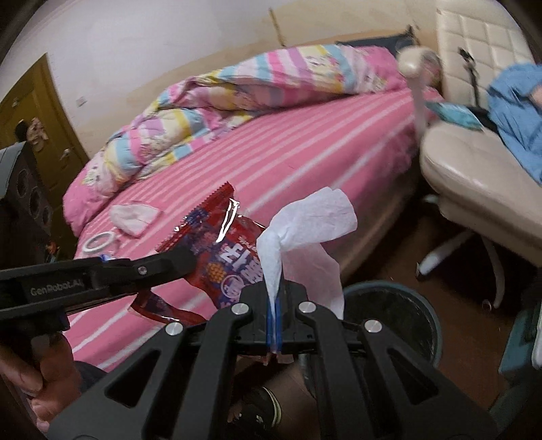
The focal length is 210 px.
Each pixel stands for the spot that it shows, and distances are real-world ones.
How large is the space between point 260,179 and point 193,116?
1.803 feet

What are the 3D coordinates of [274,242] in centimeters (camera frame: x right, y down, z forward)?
(0.2, 1.3, 11.4)

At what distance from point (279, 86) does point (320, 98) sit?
0.576 ft

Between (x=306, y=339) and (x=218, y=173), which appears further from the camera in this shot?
(x=218, y=173)

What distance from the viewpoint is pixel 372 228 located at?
1.735ft

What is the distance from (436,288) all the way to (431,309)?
389 mm

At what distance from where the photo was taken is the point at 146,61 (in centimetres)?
122.8

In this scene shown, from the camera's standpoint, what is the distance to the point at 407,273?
631mm

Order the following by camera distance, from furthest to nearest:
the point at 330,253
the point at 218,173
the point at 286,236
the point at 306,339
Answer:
the point at 218,173
the point at 330,253
the point at 286,236
the point at 306,339

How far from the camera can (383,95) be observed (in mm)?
626

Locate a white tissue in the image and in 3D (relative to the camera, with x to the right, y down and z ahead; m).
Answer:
[312, 220], at (0.026, 0.002, 0.133)

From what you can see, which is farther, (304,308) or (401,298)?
(401,298)

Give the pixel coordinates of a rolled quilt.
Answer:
(237, 85)

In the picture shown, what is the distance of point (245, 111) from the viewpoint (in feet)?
2.610

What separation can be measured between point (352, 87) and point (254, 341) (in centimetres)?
90.9

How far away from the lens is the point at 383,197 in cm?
52.1

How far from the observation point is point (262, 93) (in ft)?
2.376

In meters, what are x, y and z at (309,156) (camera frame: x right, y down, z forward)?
(0.079, -0.128, 0.422)

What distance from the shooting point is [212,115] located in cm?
76.6

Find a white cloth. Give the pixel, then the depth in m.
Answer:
[136,215], 0.439 m
